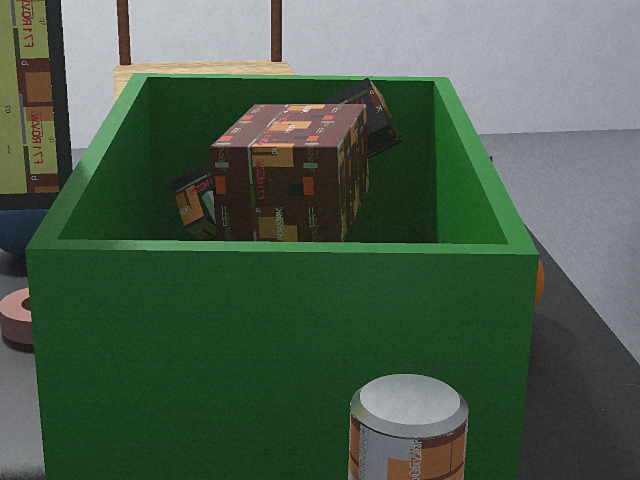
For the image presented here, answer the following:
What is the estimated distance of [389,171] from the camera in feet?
3.04

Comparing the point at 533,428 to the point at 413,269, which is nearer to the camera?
the point at 413,269

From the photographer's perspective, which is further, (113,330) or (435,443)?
(113,330)

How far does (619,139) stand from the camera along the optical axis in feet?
12.56

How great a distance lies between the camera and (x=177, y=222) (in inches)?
37.07

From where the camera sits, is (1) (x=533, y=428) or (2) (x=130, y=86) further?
(2) (x=130, y=86)

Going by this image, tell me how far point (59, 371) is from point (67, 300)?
0.138ft

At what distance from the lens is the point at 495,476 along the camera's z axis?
608 millimetres

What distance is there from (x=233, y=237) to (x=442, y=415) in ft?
0.90

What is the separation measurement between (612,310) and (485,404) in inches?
80.14

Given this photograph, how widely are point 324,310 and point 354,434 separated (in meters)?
0.10

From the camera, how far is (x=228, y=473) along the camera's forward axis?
0.60 meters

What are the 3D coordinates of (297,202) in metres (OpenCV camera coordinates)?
(-0.014, -0.024, 0.703)

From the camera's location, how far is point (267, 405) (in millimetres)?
589

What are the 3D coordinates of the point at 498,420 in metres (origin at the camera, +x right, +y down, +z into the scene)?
(0.097, 0.098, 0.595)

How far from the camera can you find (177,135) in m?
0.91

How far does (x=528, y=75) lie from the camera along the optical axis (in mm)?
3807

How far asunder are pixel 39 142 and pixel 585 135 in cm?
336.2

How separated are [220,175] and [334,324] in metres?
0.17

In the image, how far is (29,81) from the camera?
0.69 meters

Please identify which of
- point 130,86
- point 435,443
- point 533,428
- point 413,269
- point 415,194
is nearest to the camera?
point 435,443

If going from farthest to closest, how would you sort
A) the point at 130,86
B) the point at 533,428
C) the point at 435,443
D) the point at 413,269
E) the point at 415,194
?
the point at 415,194
the point at 130,86
the point at 533,428
the point at 413,269
the point at 435,443

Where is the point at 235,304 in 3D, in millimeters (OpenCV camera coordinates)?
(-44, 33, 567)
